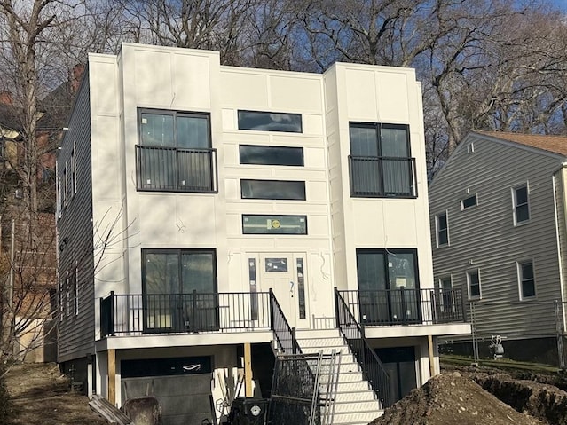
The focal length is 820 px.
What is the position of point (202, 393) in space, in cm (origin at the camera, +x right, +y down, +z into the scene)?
(-188, 421, 1898)

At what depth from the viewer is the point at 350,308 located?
19.9 m

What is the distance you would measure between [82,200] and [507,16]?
87.5 ft

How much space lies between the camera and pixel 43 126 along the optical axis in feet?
139

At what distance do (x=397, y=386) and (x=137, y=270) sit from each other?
730 centimetres

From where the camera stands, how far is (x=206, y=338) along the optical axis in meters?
17.8

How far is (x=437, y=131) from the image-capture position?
45567 millimetres

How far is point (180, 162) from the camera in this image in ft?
63.2

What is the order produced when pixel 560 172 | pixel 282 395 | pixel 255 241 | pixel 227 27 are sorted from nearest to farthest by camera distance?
pixel 282 395 → pixel 255 241 → pixel 560 172 → pixel 227 27

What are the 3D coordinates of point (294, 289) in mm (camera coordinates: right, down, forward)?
(263, 1905, 20141)

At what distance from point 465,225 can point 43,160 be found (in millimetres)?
22856

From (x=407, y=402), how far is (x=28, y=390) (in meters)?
13.6

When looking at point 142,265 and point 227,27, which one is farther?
point 227,27

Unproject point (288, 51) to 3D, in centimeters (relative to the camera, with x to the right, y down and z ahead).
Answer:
(27, -827, 4181)

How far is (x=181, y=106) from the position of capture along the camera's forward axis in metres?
19.4

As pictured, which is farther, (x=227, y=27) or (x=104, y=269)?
(x=227, y=27)

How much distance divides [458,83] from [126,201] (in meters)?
26.9

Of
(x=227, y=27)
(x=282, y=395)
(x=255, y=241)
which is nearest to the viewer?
(x=282, y=395)

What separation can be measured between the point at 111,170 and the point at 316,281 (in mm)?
5694

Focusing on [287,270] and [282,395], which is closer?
[282,395]

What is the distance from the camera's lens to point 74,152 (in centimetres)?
2329

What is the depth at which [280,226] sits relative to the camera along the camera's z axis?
2031 centimetres

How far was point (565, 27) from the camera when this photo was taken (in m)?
40.8
